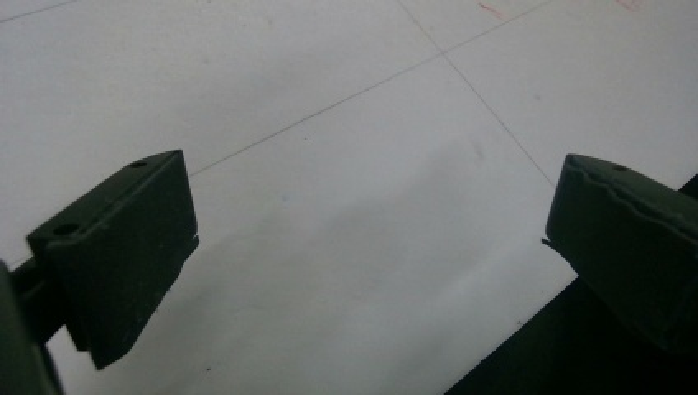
depth of point (395, 321)
=> 11.5 centimeters
How far away does point (600, 127) sit from the point where this was shot?
=> 16.0 centimeters
how far away is point (642, 125) from point (395, 321)
=> 15.1 centimeters
Point (461, 223) — depth?
=> 13.2 centimeters
How far off is point (18, 111) from whoever took this picture?
=> 12.0 centimeters
Need depth of point (183, 320) from the camera.
=> 10.4 centimeters
